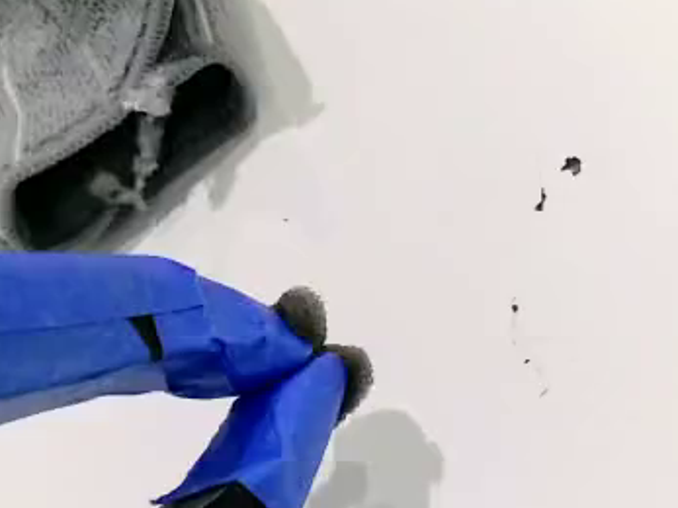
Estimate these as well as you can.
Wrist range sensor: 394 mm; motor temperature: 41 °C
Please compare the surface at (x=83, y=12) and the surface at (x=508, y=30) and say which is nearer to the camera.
surface at (x=508, y=30)
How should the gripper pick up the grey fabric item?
Pinch a fold or edge of the fabric gently and lift slowly so its loose threads don't snag.
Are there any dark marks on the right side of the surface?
Yes, a few.
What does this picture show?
A gripper with blue-wrapped fingers and dark fuzzy tips is over a white surface with some dark marks, next to a grey fabric item with a dark opening.
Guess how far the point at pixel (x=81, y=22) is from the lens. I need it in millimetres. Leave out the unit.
207
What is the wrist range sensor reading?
The wrist range sensor reads 394 mm.
